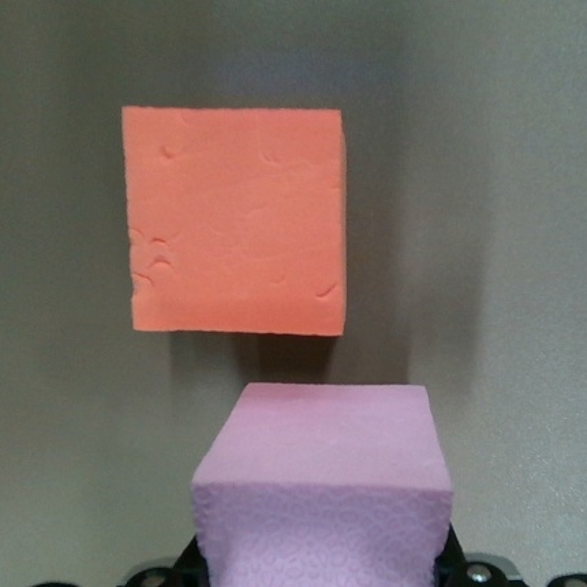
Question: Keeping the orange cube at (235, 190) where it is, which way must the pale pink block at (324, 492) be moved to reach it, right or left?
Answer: Left.

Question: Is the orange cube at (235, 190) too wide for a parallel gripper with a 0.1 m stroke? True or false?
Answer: False.

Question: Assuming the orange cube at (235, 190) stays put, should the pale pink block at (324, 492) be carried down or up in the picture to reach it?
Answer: Up.

